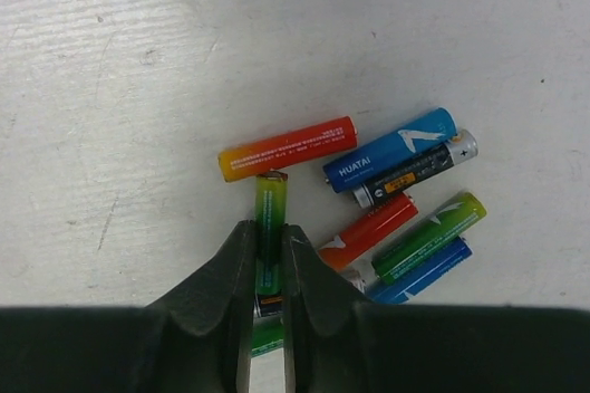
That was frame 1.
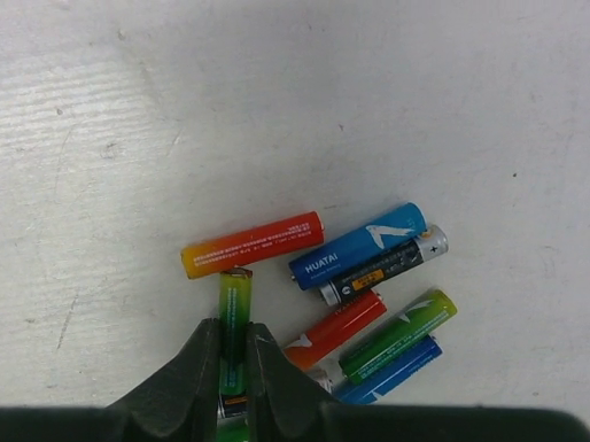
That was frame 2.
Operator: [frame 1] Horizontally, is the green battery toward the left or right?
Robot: Right.
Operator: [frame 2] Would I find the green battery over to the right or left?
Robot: Right.
